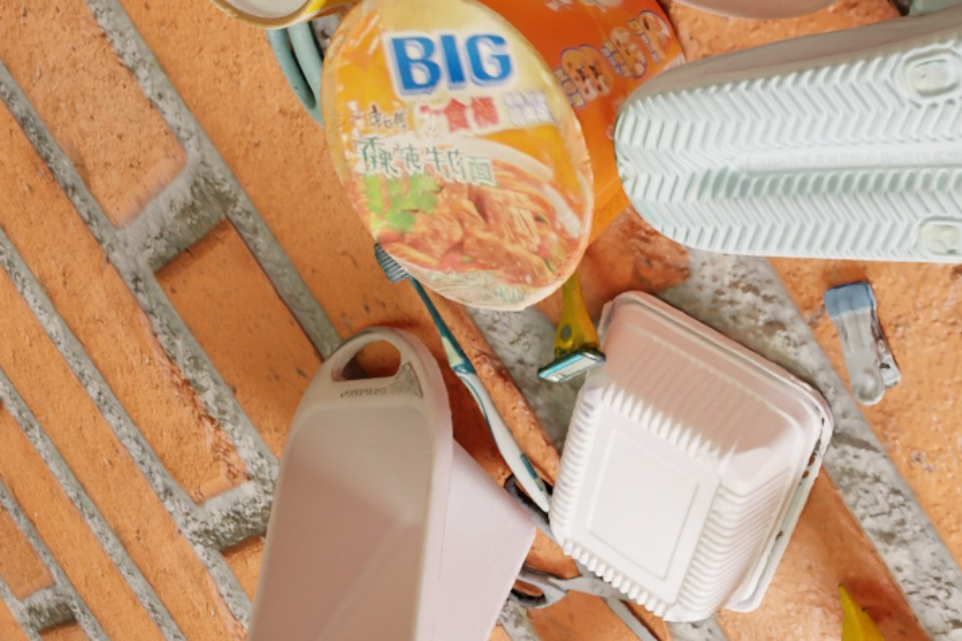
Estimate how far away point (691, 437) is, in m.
0.630
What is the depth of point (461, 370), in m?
0.719
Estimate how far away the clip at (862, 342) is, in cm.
57.1
